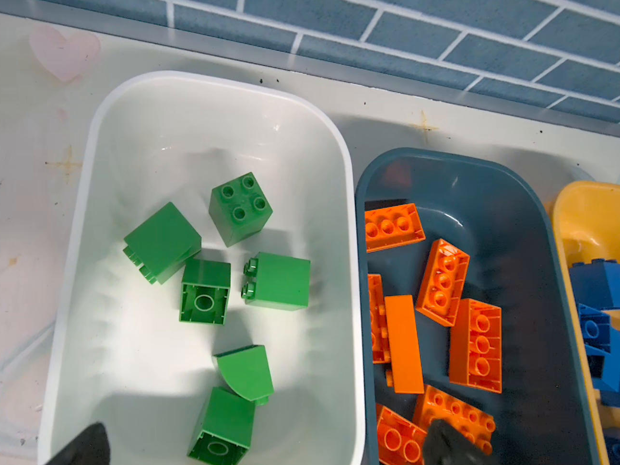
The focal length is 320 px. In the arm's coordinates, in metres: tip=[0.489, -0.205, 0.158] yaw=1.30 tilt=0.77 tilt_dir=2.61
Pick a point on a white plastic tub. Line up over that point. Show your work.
White plastic tub: pixel (166, 144)
Going straight down, the gripper lands at: (211, 382)
Gap right in the picture: about -0.043 m
Gap up in the picture: about 0.163 m
Picture right, in the arm's axes = (cos(yaw), sin(yaw)) = (cos(1.30), sin(1.30)) = (0.267, 0.964)
Picture up, in the arm's axes = (-sin(yaw), cos(yaw)) = (-0.964, 0.267)
Move = gap right * picture right + gap up * picture up = -0.043 * (0.267, 0.964) + 0.163 * (-0.964, 0.267) = (-0.169, 0.002) m
Goal = tip + move = (0.489, -0.205) + (-0.169, 0.002) = (0.320, -0.203) m
Length of the move = sqrt((-0.169)^2 + 0.002^2) = 0.169 m
Lined up before moving (within 0.02 m)? 0.169 >= 0.02, so no
